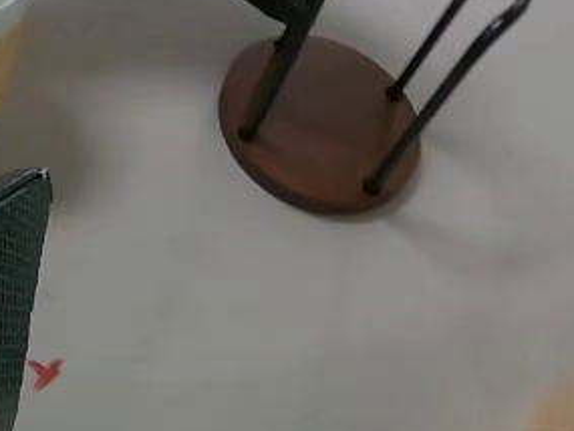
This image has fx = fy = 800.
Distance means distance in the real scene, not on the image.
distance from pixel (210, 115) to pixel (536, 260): 17.7 cm
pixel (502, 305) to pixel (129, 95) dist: 20.0 cm
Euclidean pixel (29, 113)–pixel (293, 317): 14.5 cm
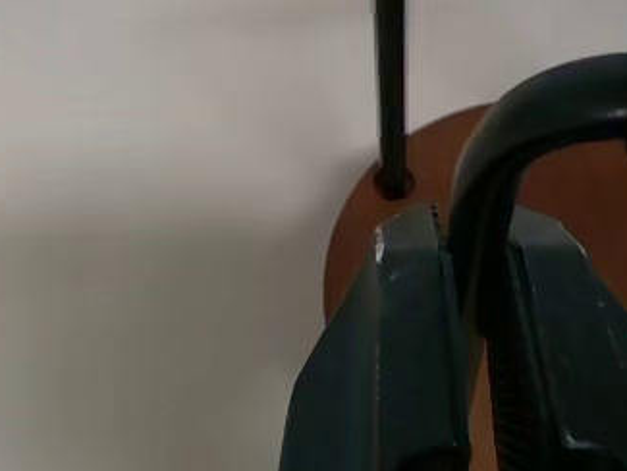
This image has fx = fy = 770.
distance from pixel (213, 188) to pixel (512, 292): 16.3 cm
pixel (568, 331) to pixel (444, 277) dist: 1.3 cm
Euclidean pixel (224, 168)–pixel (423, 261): 16.0 cm
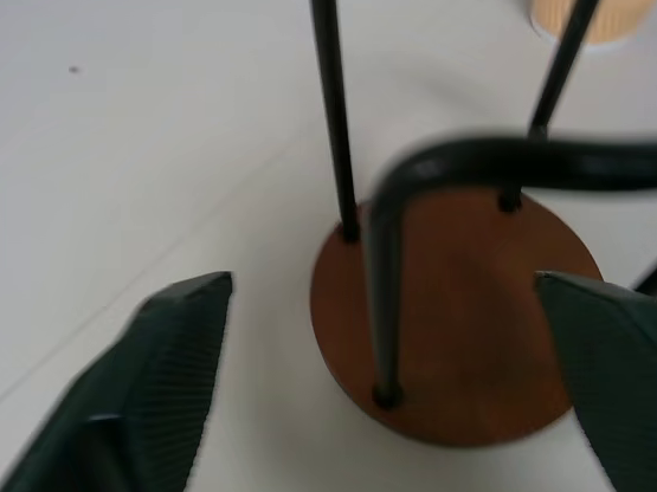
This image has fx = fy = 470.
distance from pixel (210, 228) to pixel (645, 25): 25.8 cm
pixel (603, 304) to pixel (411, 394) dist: 8.1 cm
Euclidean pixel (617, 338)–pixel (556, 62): 9.6 cm
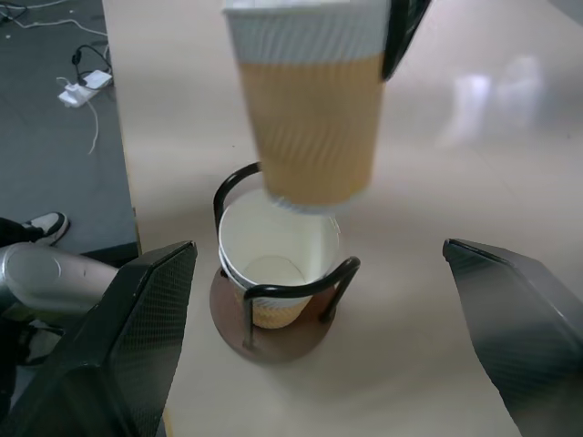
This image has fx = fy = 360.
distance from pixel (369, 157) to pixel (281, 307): 12.1 cm
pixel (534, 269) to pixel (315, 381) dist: 22.7 cm
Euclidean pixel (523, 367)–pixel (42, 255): 45.2 cm
